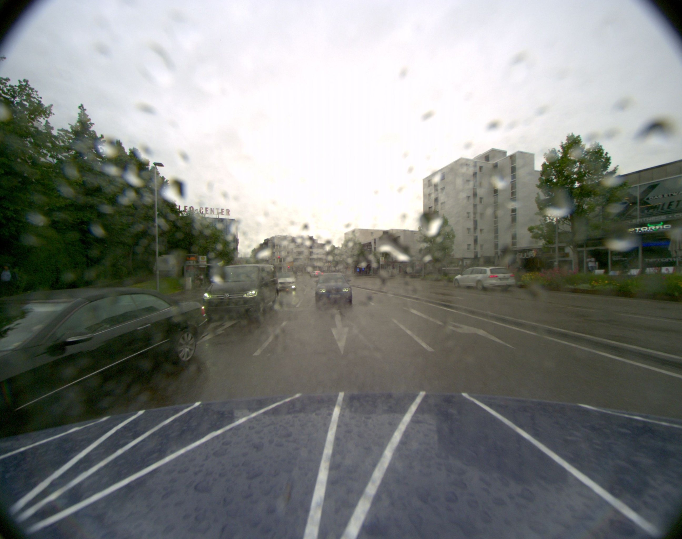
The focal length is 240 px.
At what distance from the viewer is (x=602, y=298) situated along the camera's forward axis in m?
10.5

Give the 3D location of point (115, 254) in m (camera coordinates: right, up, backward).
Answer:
(-18.89, 1.51, -19.92)

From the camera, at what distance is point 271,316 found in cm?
916

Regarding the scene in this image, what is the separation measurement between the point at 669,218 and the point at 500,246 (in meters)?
26.2

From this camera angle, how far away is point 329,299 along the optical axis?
10418 mm

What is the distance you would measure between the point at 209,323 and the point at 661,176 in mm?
28847

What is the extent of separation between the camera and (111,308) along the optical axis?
10.4ft

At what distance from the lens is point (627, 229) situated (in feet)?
57.1

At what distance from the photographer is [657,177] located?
54.7 feet

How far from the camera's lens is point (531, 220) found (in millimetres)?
39354

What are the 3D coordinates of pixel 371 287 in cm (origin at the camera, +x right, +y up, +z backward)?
(261, -134, -2120)

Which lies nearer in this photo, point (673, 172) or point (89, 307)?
point (89, 307)

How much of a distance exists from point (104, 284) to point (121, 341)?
23187mm

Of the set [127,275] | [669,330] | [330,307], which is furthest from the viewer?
[127,275]

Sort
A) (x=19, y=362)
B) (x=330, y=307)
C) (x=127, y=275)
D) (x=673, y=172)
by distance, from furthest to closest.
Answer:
(x=127, y=275) → (x=673, y=172) → (x=330, y=307) → (x=19, y=362)

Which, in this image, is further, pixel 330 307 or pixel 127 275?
pixel 127 275

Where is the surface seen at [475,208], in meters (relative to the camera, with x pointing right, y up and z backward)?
(23.02, 10.93, -41.41)

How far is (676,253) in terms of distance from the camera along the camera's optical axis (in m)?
13.9

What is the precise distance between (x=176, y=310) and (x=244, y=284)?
3921 mm

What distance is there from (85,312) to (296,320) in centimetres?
571

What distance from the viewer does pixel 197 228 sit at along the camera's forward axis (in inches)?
1235

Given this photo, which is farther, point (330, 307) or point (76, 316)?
point (330, 307)

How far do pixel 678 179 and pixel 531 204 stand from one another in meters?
25.6
